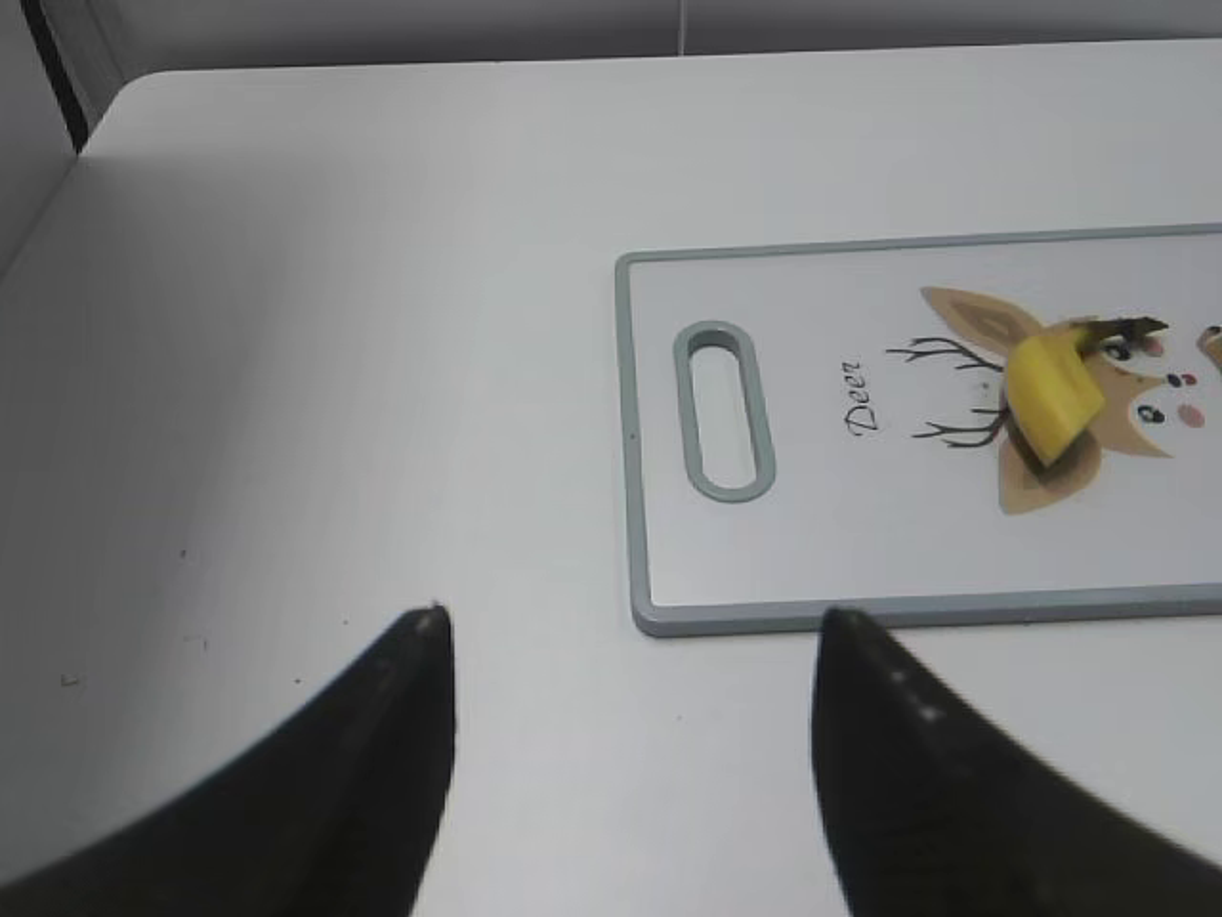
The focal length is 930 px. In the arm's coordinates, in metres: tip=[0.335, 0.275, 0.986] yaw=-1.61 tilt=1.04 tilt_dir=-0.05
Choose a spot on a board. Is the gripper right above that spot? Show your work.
Board: at (659, 614)
Spot straight below the gripper: below the image
Gap right in the image ≈ 0.021 m
Gap up in the image ≈ 0.128 m
Image right, in the arm's axes = (cos(yaw), sin(yaw)) = (cos(-1.61), sin(-1.61)) = (-0.039, -0.999)
Image up, in the arm's axes = (-sin(yaw), cos(yaw)) = (0.999, -0.039)
Move = gap right · image right + gap up · image up = 0.021 · (-0.039, -0.999) + 0.128 · (0.999, -0.039) = (0.127, -0.026) m
New position = tip + move = (0.335, 0.275) + (0.127, -0.026) = (0.462, 0.249) m
Distance to move = √(0.127² + (-0.026)²) = 0.130 m
Lined up (within 0.02 m)? 0.130 ≥ 0.02, so no
